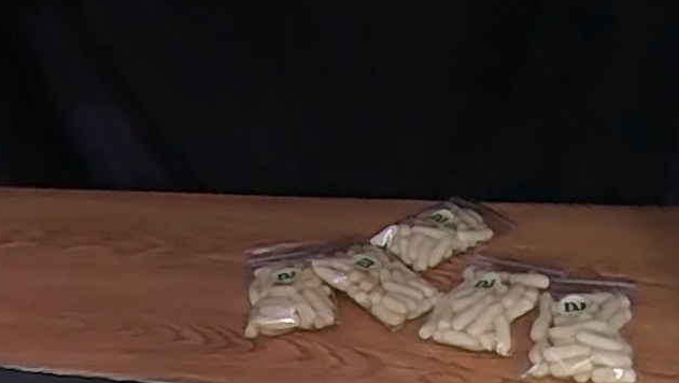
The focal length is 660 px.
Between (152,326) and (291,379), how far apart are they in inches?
6.60

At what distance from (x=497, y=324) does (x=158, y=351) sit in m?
0.310

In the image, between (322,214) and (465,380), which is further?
(322,214)

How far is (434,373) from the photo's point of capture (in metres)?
0.563

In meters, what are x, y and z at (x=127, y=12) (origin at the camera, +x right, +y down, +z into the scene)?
(-0.191, -0.161, 0.597)

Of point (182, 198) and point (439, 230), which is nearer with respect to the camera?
point (439, 230)

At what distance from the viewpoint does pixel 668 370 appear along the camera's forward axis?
21.47 inches

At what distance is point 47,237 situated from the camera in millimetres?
809

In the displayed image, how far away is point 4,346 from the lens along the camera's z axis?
63.3cm

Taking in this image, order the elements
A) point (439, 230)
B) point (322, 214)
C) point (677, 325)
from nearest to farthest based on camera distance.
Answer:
point (677, 325) < point (439, 230) < point (322, 214)

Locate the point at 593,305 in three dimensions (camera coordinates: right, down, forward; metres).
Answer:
(0.221, 0.099, 0.581)

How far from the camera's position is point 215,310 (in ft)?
2.183

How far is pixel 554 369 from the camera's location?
1.765 feet

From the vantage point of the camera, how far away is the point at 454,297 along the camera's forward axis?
0.615 m

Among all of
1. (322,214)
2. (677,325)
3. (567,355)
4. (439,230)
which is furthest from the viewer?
(322,214)

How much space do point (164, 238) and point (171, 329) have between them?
161 millimetres

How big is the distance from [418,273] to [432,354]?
10.5 centimetres

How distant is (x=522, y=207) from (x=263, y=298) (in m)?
0.321

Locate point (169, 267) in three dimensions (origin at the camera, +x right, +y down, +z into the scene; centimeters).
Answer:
(-19.0, 8.5, 74.1)

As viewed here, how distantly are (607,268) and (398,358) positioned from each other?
0.781 ft

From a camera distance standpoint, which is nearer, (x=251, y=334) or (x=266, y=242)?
(x=251, y=334)

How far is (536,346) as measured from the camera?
1.833ft

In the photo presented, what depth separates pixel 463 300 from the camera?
0.602 meters
